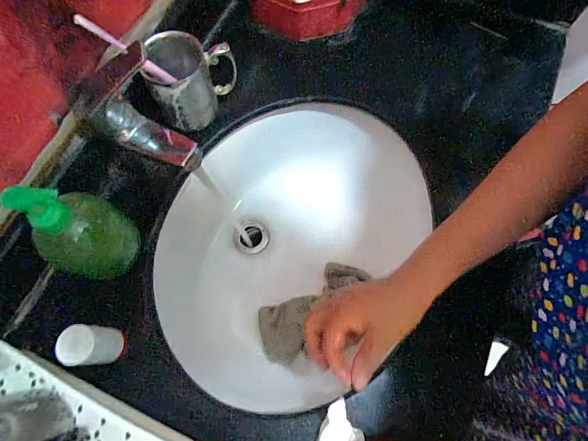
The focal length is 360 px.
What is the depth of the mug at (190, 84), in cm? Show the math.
Endpoints: (185, 31), (185, 132)
Physical size: about 12.8 cm
Size in the image = 132 - 31 = 101 px
Distance from the camera = focal length * physical size / size in the image = 360 * 12.8 / 101 = 45.6 cm
